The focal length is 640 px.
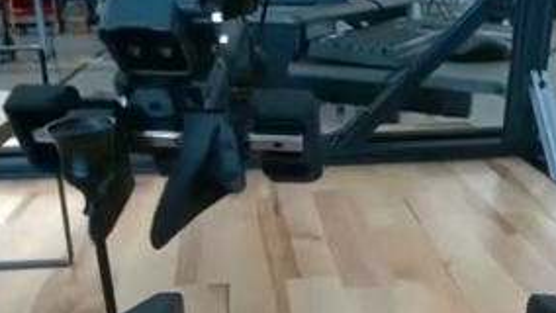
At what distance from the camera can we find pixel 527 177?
0.541m

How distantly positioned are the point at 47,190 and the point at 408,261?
0.298 meters

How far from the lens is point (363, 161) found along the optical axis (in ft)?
1.941

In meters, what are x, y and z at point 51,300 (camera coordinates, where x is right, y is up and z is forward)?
(-0.136, -0.087, 0.381)

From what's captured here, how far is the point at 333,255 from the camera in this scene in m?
0.426

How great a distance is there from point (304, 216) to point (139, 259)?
128mm

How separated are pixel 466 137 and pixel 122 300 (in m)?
0.392

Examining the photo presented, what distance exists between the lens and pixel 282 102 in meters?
0.363

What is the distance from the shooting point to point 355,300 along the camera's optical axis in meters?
0.375

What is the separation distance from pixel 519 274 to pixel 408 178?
0.525 feet

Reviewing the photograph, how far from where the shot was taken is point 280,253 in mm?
427

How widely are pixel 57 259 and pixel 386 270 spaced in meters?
0.219

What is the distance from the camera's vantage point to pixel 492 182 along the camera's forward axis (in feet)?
1.736

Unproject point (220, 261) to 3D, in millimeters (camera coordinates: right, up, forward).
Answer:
(-38, -70, 420)

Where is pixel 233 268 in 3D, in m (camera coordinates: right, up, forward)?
(-0.029, -0.074, 0.412)

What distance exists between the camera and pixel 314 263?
41.6cm

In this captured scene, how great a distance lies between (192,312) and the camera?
36.8cm

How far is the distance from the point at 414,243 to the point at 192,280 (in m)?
0.156
